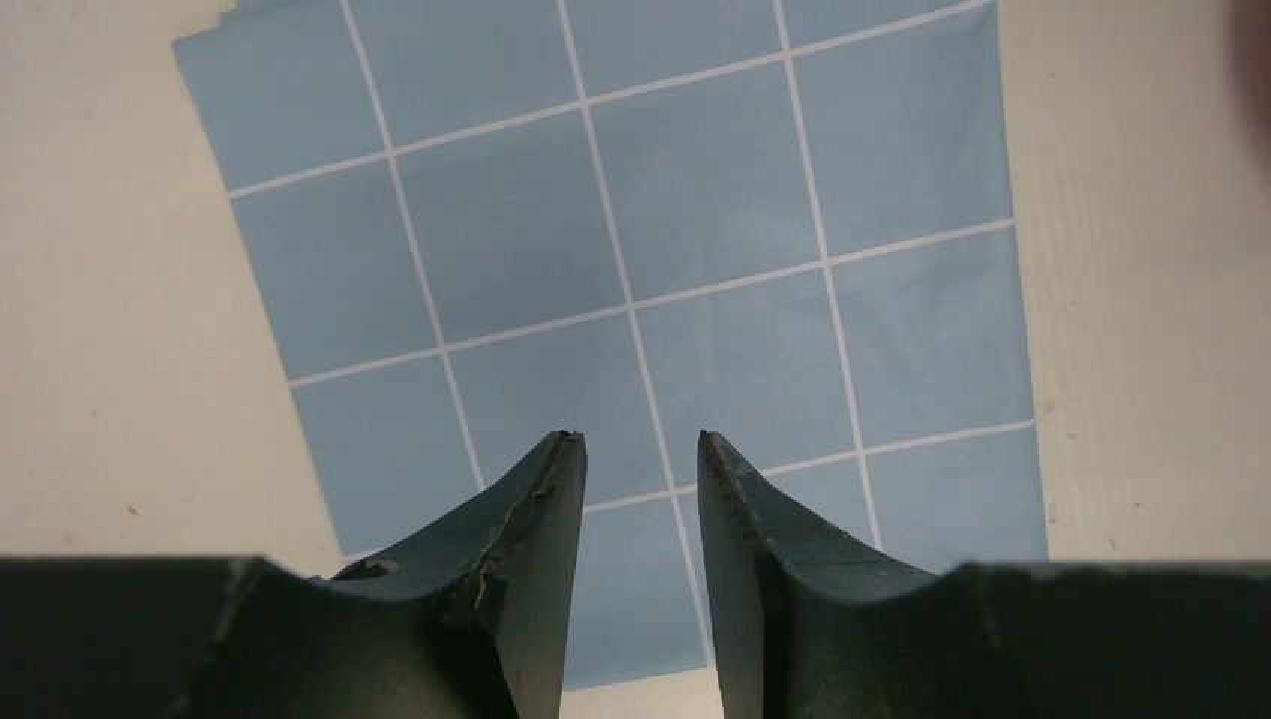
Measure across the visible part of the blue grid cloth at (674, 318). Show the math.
Physical size ≈ 32.1 cm
Edge pixels: (281, 355), (1018, 286)
Size in the image = √((1018 - 281)² + (355 - 286)²) = 740 px
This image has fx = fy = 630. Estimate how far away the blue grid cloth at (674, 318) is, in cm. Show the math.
Depth = focal length · physical size / size in the image = 630 · 32.1 / 740 = 27.3 cm
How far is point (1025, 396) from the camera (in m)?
0.272
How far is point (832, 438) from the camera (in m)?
0.275
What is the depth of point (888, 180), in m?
0.262
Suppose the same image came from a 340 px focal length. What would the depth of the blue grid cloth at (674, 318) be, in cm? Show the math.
Depth = focal length · physical size / size in the image = 340 · 32.1 / 740 = 14.7 cm
